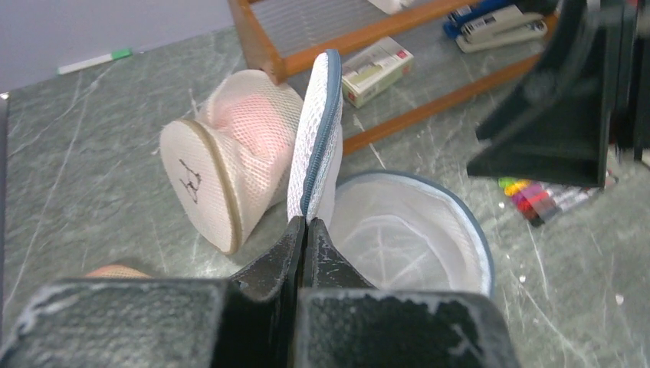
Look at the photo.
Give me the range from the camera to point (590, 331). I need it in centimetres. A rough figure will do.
36 cm from the camera.
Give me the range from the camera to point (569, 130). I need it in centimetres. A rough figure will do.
19 cm from the camera.
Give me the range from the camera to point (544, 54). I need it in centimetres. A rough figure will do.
23 cm from the camera.
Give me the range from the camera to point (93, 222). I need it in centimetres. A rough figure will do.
44 cm from the camera.
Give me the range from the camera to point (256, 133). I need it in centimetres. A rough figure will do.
34 cm from the camera.
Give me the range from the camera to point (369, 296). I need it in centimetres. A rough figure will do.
3 cm from the camera.
